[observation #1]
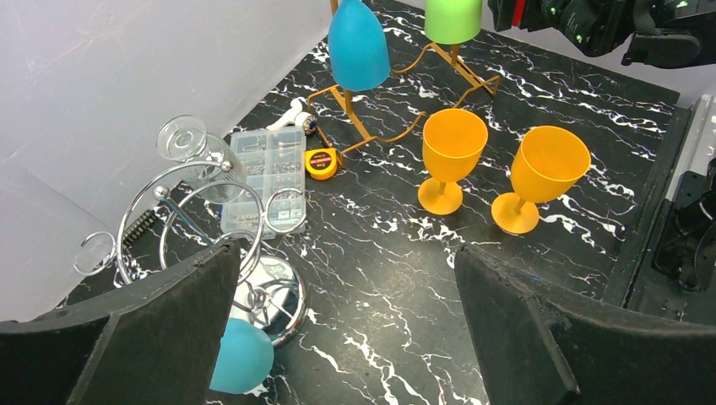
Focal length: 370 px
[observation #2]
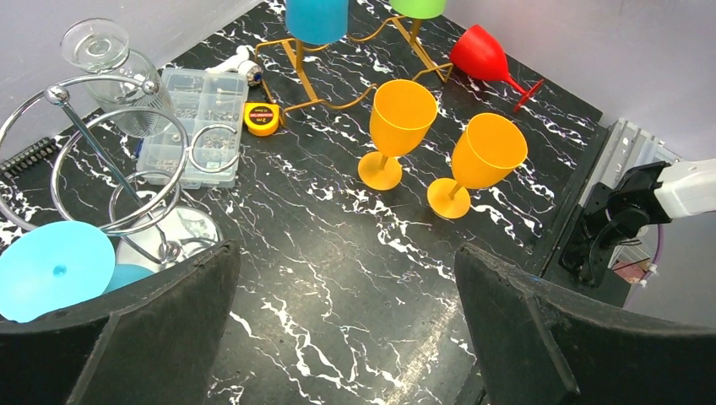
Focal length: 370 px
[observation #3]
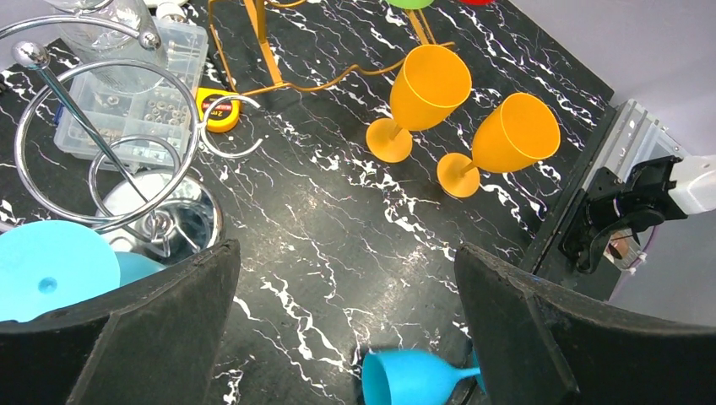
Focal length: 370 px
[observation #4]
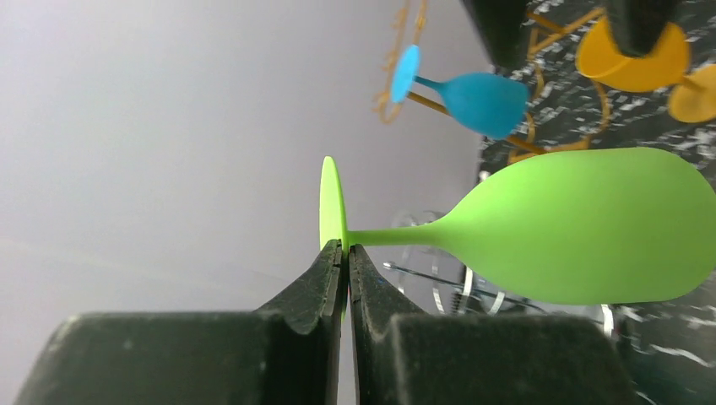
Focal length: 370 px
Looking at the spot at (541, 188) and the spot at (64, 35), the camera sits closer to the spot at (541, 188).
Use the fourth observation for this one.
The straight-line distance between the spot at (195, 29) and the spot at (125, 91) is 17.4 centimeters.
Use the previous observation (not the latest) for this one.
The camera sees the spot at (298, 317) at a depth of 46.0 centimeters.
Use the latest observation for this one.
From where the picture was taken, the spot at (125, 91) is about 63.1 centimeters away.
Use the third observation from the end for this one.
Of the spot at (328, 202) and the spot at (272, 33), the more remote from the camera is the spot at (272, 33).
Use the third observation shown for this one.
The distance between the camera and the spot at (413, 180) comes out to 55.7 centimeters.
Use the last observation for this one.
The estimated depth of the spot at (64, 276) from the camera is 57.9 centimeters.
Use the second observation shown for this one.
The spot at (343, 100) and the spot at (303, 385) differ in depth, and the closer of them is the spot at (303, 385).
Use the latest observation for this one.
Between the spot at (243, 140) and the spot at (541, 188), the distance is 61.3 centimeters.
